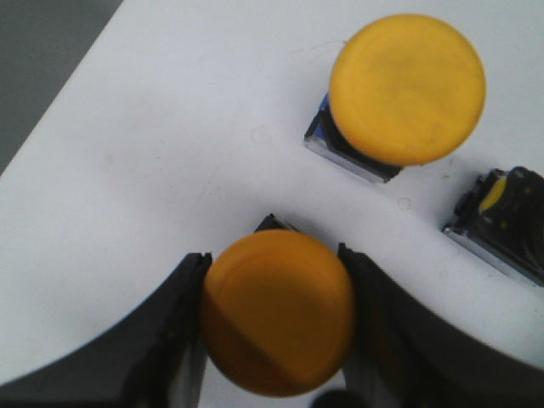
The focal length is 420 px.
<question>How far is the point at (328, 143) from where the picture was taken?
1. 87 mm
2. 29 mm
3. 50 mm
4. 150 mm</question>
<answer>4</answer>
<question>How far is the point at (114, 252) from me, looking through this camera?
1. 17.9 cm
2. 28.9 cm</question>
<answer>1</answer>
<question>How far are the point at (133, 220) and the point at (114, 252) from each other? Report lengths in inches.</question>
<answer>0.6 in</answer>
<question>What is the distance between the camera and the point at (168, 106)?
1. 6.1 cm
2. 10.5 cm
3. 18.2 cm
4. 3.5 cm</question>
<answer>3</answer>
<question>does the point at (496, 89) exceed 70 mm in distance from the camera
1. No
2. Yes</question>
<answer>2</answer>
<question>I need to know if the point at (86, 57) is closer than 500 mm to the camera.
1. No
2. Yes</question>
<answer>2</answer>
